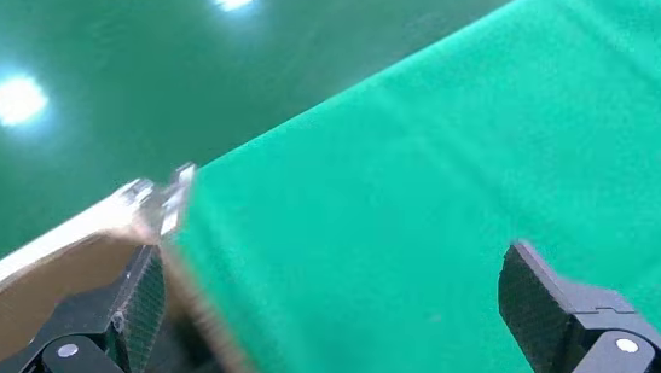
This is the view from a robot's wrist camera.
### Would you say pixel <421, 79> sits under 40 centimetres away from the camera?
No.

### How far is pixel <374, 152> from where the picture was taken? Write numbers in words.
Fifty-nine centimetres.

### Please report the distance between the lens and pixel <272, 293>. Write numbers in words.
Fifty-one centimetres.

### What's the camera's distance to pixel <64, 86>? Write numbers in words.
Fifty-eight centimetres.

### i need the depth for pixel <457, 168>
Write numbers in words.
Fifty-nine centimetres.

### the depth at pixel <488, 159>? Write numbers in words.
Sixty centimetres.

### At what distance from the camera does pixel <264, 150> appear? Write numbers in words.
Fifty-eight centimetres.

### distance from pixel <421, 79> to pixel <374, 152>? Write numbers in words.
Eleven centimetres.

